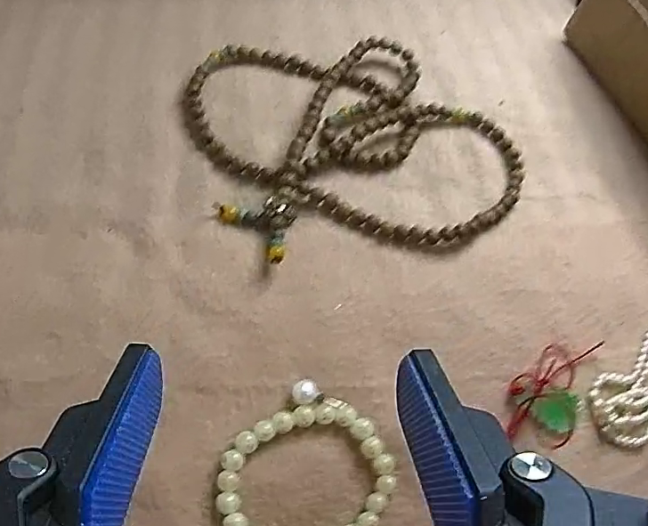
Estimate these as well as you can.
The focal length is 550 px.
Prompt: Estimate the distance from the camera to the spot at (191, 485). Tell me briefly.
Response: Maybe 6.9 inches.

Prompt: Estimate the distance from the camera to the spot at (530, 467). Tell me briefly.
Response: Maybe 3.1 inches.

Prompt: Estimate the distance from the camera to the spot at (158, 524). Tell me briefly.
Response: Maybe 6.6 inches.

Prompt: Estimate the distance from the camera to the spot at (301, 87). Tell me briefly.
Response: Maybe 9.9 inches.

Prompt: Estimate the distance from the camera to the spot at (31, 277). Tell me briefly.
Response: Maybe 7.6 inches.

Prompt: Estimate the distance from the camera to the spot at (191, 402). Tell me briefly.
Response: Maybe 7.4 inches.

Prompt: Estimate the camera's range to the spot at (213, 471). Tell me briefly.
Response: Estimated at 7.1 inches.

